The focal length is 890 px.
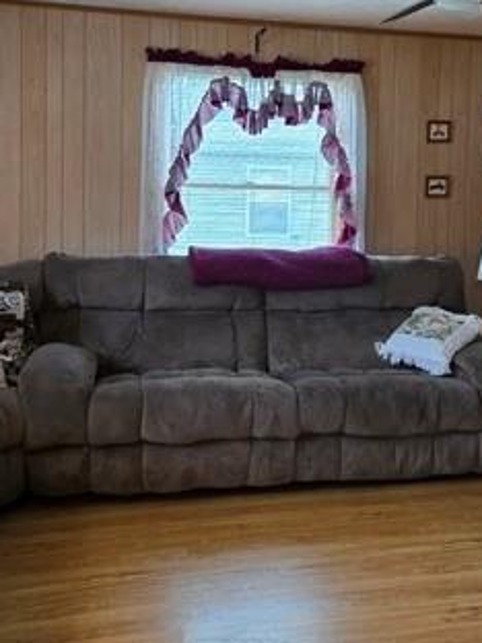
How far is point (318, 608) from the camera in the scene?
9.57ft

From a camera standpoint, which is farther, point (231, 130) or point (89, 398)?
point (231, 130)

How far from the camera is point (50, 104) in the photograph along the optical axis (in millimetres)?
5015

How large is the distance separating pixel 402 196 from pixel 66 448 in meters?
2.72

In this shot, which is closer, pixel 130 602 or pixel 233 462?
pixel 130 602

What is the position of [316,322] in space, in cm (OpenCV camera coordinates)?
(41, 0, 476)

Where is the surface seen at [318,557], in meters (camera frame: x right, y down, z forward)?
(0.29, 0.87, 3.34)

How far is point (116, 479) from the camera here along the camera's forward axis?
3929mm

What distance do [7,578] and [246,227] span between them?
2.71 metres

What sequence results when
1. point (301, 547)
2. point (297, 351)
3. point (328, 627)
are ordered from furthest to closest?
point (297, 351) > point (301, 547) > point (328, 627)

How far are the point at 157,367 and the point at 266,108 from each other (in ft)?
5.67

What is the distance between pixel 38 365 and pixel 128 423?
47cm

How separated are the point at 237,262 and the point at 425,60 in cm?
186

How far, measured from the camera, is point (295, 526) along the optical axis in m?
3.68

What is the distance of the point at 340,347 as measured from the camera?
185 inches

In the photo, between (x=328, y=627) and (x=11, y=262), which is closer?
(x=328, y=627)

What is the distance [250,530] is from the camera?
11.9 feet

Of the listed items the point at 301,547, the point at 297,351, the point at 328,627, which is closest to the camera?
the point at 328,627

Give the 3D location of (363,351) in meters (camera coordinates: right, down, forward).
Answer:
(0.65, 0.16, 4.69)

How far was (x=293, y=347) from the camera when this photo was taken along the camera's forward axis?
4666mm

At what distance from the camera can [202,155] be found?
5241 mm

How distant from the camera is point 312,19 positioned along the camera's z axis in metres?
5.08

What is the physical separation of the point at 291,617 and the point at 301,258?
237 cm
